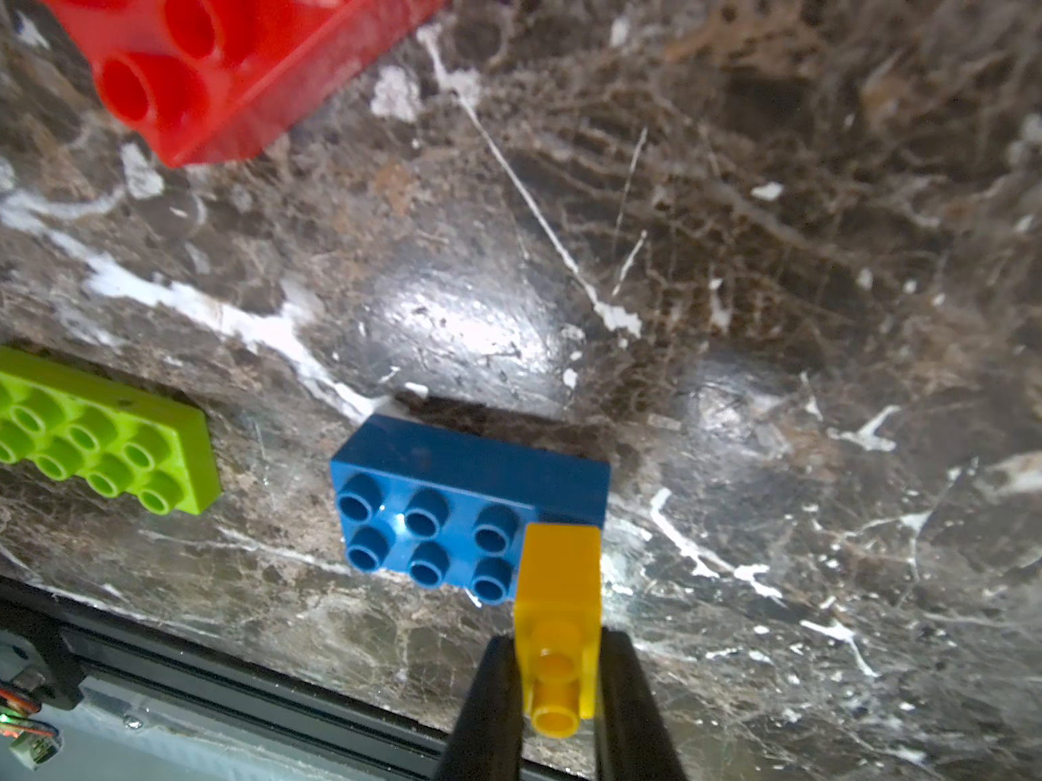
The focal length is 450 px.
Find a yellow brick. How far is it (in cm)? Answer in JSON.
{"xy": [559, 612], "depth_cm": 8.0}
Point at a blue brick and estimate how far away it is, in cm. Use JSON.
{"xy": [445, 501], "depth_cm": 10.2}
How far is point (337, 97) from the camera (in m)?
0.08
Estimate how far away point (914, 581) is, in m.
0.12
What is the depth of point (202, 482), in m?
0.14
